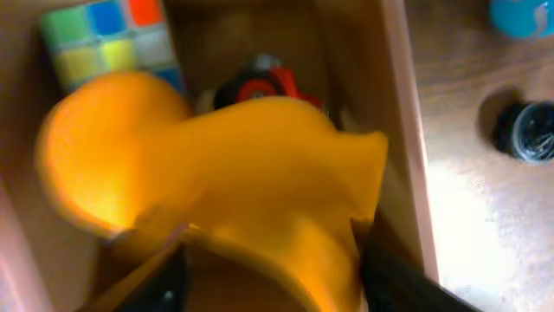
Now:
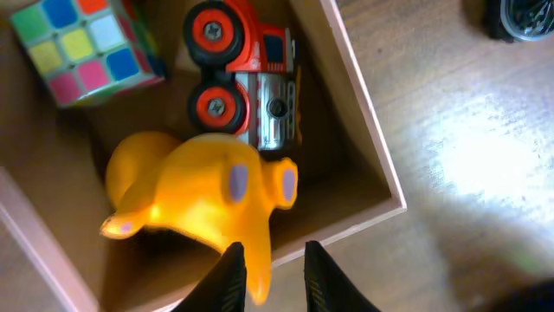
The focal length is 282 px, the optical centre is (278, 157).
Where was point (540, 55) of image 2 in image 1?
[532, 174]
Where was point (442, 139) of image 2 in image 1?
[443, 231]
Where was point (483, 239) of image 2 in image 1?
out of view
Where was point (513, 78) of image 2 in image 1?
[510, 188]
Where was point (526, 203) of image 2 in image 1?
[505, 304]
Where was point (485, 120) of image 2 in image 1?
[482, 221]
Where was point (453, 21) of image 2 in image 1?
[470, 126]
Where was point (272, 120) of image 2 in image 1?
moved
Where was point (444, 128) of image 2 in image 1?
[446, 221]
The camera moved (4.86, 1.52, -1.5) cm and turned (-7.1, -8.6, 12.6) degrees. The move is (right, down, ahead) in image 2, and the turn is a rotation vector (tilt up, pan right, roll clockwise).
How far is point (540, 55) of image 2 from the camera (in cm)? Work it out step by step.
Same point in image 1: (532, 174)
Lens distortion: small
Corrected for the turn = (532, 174) rotated by (7.1, 8.6, -12.6) degrees = (619, 68)
Parallax in x = 619 - 540 = 79 px
Pixels from centre = 619 - 278 = 341 px
Depth = (focal length * move right - pixels from centre * move ahead) / parallax = (282 * 4.86 - 341 * (-1.5)) / 79 = (1370.52 - (-511.5)) / 79 = 1882.02 / 79 = 23.8 cm
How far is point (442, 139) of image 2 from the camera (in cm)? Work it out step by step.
Same point in image 1: (443, 231)
Lens distortion: small
Corrected for the turn = (443, 231) rotated by (7.1, 8.6, -12.6) degrees = (512, 155)
Parallax in x = 512 - 442 = 70 px
Pixels from centre = 512 - 278 = 234 px
Depth = (focal length * move right - pixels from centre * move ahead) / parallax = (282 * 4.86 - 234 * (-1.5)) / 70 = (1370.52 - (-351)) / 70 = 1721.52 / 70 = 24.6 cm
